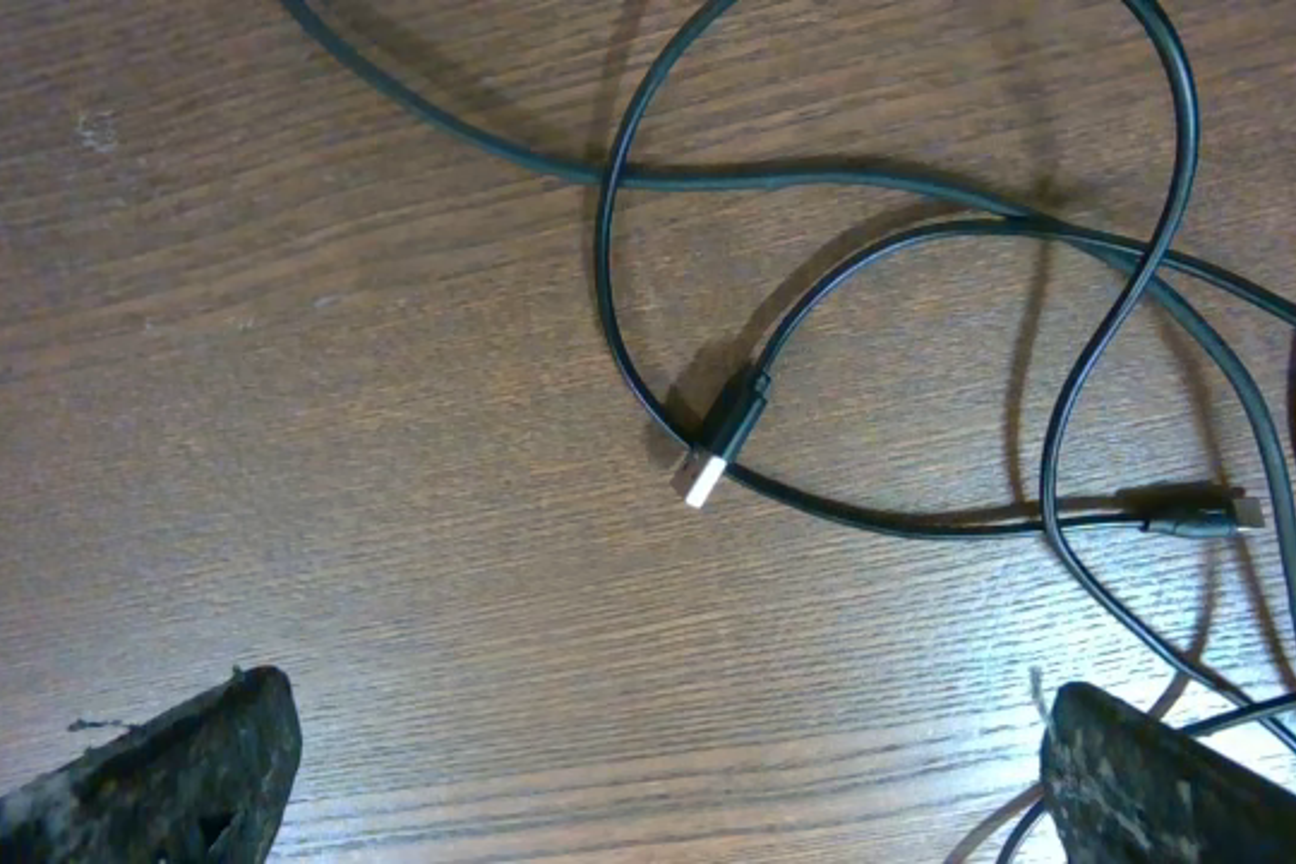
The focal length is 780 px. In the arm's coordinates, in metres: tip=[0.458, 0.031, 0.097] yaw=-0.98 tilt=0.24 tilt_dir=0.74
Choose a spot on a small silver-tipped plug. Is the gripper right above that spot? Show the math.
Small silver-tipped plug: at (723, 452)
Where the gripper would land: (693, 497)
Error right in the picture ≈ 0.007 m
Error up in the picture ≈ 0.012 m
Picture right, in the arm's axes = (cos(yaw), sin(yaw)) = (cos(-0.98), sin(-0.98)) = (0.557, -0.830)
Picture up, in the arm's axes = (-sin(yaw), cos(yaw)) = (0.830, 0.557)
Move = error right · picture right + error up · picture up = 0.007 · (0.557, -0.830) + 0.012 · (0.830, 0.557) = (0.014, 0.001) m
Goal = tip + move = (0.458, 0.031) + (0.014, 0.001) = (0.472, 0.032) m
Length of the move = √(0.014² + 0.001²) = 0.014 m
Lined up (within 0.02 m)? 0.014 < 0.02, so yes
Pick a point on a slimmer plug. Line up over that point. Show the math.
Slimmer plug: at (1194, 510)
Where the gripper would land: (693, 497)
Error right in the picture ≈ 0.122 m
Error up in the picture ≈ -0.003 m
Picture right, in the arm's axes = (cos(yaw), sin(yaw)) = (cos(-0.98), sin(-0.98)) = (0.557, -0.830)
Picture up, in the arm's axes = (-sin(yaw), cos(yaw)) = (0.830, 0.557)
Move = error right · picture right + error up · picture up = 0.122 · (0.557, -0.830) + (-0.003) · (0.830, 0.557) = (0.065, -0.103) m
Goal = tip + move = (0.458, 0.031) + (0.065, -0.103) = (0.523, -0.072) m
Length of the move = √(0.065² + (-0.103)²) = 0.122 m
Lined up to begin with (within 0.02 m)? 0.122 ≥ 0.02, so no
